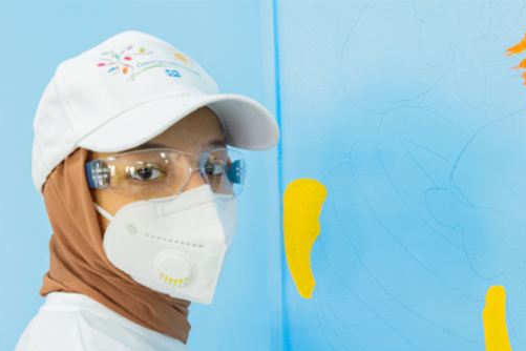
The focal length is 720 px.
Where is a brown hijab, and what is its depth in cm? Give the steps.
Position in the image: (92, 260)
Edge pixels: (46, 182), (183, 342)
Span in the image = sqrt((183 - 46)**2 + (342 - 182)**2) = 211 px
Physical span ~ 21.0 cm
Distance from the camera = focal length * physical span / span in the image = 720 * 21.0 / 211 = 71.7 cm
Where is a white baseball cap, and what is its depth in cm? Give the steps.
Position in the image: (134, 102)
Edge pixels: (38, 108), (263, 106)
Span in the image = sqrt((263 - 38)**2 + (108 - 106)**2) = 225 px
Physical span ~ 22.1 cm
Distance from the camera = focal length * physical span / span in the image = 720 * 22.1 / 225 = 70.7 cm
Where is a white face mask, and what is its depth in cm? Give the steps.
Position in the image: (173, 242)
Edge pixels: (104, 246), (233, 238)
Span in the image = sqrt((233 - 104)**2 + (246 - 238)**2) = 129 px
Physical span ~ 13.0 cm
Distance from the camera = focal length * physical span / span in the image = 720 * 13.0 / 129 = 72.6 cm
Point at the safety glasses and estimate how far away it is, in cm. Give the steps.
Position in the image: (167, 171)
Edge pixels: (85, 173), (245, 171)
Span in the image = sqrt((245 - 85)**2 + (173 - 171)**2) = 160 px
Physical span ~ 15.9 cm
Distance from the camera = focal length * physical span / span in the image = 720 * 15.9 / 160 = 71.5 cm
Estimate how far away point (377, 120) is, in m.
0.836
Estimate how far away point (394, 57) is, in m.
0.814
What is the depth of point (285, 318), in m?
0.949
